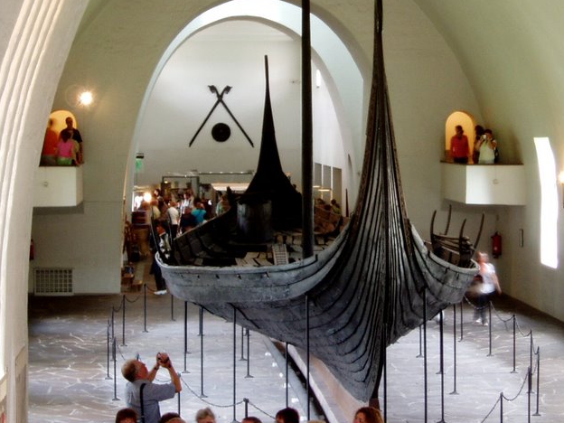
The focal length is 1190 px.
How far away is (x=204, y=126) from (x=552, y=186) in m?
20.9

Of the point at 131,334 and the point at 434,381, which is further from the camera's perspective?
the point at 131,334

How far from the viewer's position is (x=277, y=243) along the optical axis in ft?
62.9

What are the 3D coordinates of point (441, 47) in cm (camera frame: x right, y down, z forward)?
(298, -306, 2208)

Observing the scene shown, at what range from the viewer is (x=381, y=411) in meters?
12.9

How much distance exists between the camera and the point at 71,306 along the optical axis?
66.4ft

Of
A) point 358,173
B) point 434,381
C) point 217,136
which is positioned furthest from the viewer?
point 217,136

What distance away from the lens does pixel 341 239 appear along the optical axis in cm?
1183

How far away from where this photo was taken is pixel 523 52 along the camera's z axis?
1813 cm

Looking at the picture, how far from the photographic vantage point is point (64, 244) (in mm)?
21537

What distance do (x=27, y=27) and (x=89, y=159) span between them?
16158 millimetres

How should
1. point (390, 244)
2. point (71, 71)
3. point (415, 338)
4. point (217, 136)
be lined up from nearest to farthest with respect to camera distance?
point (390, 244) < point (415, 338) < point (71, 71) < point (217, 136)

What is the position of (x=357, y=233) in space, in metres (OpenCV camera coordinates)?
(0.75, 0.22, 11.75)

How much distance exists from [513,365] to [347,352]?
3.73 metres

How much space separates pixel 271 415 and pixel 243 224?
7581 mm

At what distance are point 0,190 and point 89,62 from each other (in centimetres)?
1551

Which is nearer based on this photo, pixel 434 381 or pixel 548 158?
pixel 434 381

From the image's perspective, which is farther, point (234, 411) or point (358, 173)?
point (358, 173)

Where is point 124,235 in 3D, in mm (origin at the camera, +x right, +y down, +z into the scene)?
(-3394, 515, 25892)

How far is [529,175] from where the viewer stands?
20053 millimetres

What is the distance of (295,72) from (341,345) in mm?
26732

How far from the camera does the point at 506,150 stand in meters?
20.9

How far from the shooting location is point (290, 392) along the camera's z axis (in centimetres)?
1398
